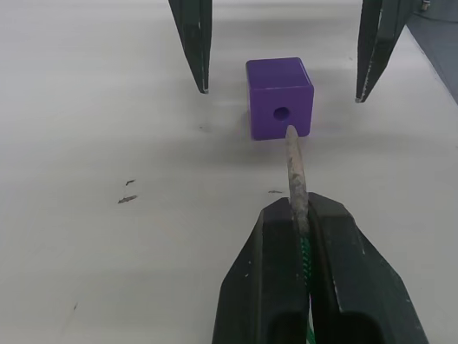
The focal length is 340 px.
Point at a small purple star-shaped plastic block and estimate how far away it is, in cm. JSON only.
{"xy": [280, 85], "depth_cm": 15.2}
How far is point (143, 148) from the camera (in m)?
0.165
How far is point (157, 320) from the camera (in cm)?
10.7
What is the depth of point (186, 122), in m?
0.179
